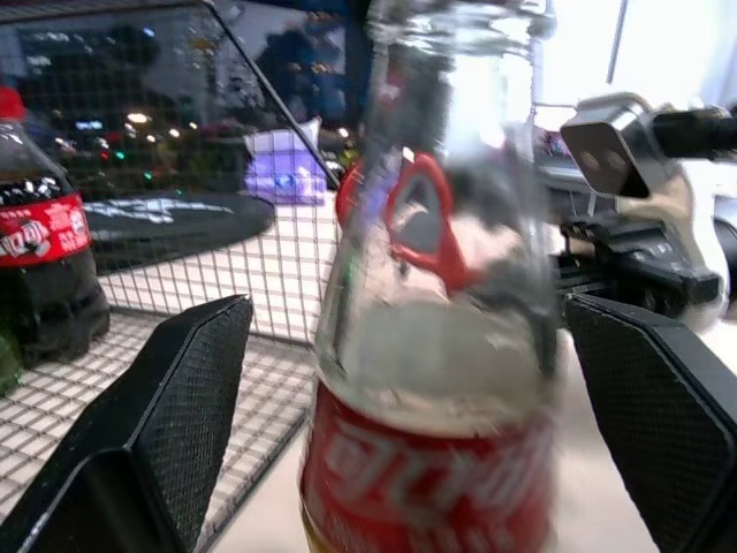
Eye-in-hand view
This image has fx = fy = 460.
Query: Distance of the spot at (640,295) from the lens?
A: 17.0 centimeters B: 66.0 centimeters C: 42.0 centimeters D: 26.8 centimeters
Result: A
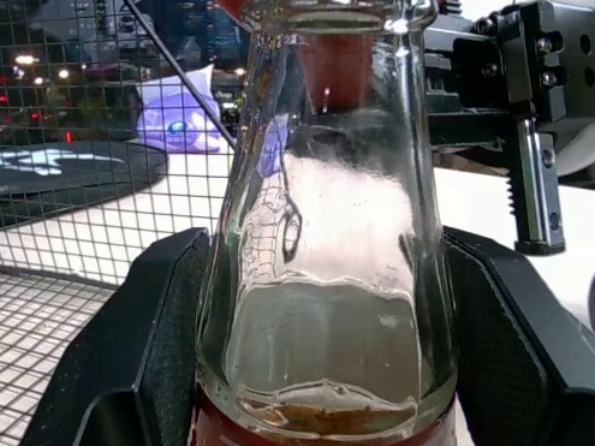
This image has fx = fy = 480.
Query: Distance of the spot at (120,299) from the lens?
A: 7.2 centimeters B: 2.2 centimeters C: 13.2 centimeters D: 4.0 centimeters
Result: A
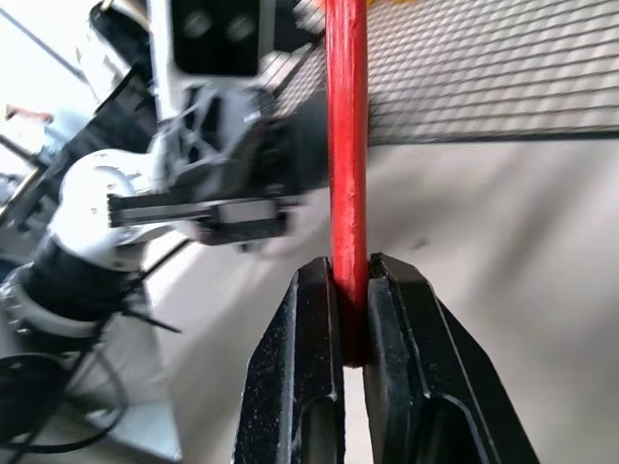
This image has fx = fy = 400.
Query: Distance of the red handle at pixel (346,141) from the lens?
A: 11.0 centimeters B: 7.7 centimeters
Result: B
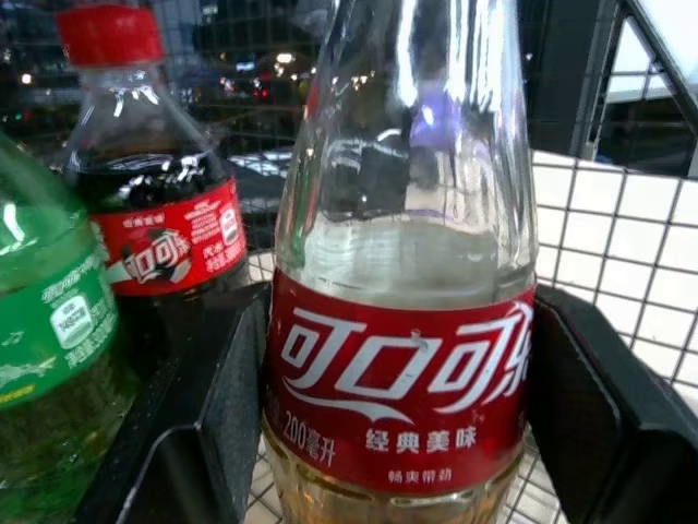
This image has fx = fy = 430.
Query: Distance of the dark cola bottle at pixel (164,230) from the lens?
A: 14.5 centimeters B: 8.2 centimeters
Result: A
